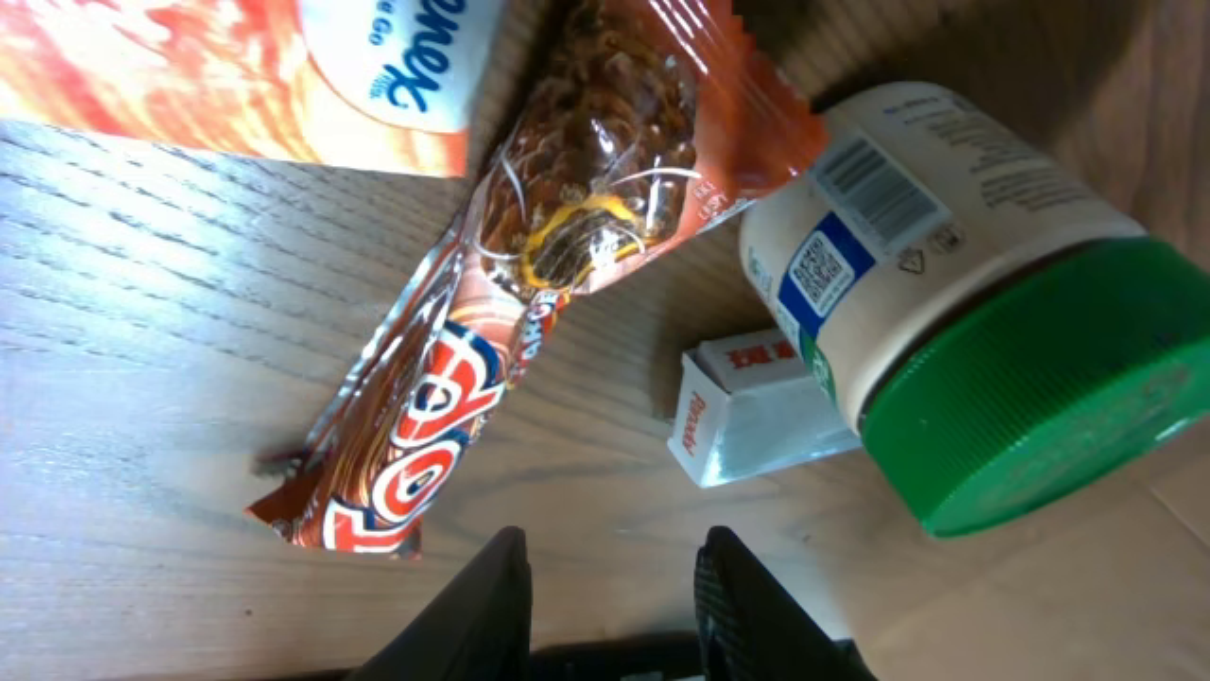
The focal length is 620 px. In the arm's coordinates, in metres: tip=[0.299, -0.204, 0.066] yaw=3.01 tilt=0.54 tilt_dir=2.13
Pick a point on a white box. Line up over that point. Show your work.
White box: pixel (759, 424)
Where the gripper would land: (521, 336)
Offset right in the image ≈ 0.071 m
Offset up in the image ≈ -0.073 m
Image right, in the arm's axes = (cos(yaw), sin(yaw)) = (cos(3.01), sin(3.01)) = (-0.991, 0.131)
Image up, in the arm's axes = (-sin(yaw), cos(yaw)) = (-0.131, -0.991)
Move = offset right × image right + offset up × image up = 0.071 × (-0.991, 0.131) + (-0.073) × (-0.131, -0.991) = (-0.061, 0.082) m
Target = tip + move = (0.299, -0.204) + (-0.061, 0.082) = (0.238, -0.122) m
Length of the move = √((-0.061)² + 0.082²) = 0.102 m
Lined up before moving (within 0.02 m)? 0.102 ≥ 0.02, so no
